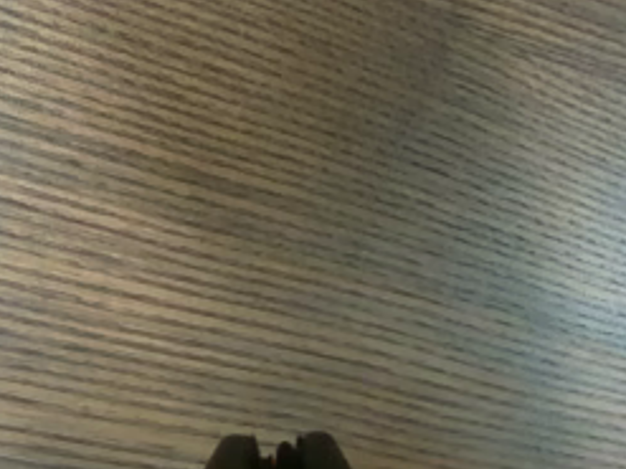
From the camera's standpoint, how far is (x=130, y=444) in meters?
0.15

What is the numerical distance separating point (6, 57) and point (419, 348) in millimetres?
95

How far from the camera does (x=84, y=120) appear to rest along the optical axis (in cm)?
13.4

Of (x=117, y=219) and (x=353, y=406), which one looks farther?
(x=353, y=406)

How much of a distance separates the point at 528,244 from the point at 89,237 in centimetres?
8.7

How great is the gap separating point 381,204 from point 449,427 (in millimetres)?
52

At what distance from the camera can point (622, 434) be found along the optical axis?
0.19 metres

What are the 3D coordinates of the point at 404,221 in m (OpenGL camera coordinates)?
(0.017, 0.003, -0.158)

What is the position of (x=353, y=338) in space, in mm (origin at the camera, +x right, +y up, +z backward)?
(8, -20, -162)

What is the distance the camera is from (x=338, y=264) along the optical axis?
0.16 metres

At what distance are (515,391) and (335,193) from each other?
0.06 metres

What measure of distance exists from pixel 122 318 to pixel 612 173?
102 mm

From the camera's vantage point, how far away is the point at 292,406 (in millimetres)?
162

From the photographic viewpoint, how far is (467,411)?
176mm

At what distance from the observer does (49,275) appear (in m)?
0.14

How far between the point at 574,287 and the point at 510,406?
29mm

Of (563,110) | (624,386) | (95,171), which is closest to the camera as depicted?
(95,171)

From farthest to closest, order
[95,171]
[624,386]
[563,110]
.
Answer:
[624,386] → [563,110] → [95,171]

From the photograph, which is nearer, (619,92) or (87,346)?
(87,346)

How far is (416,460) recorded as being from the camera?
175 mm

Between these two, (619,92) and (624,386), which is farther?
(624,386)

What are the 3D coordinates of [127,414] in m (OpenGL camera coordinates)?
(-0.034, -0.033, -0.152)

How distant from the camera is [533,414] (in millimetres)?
182
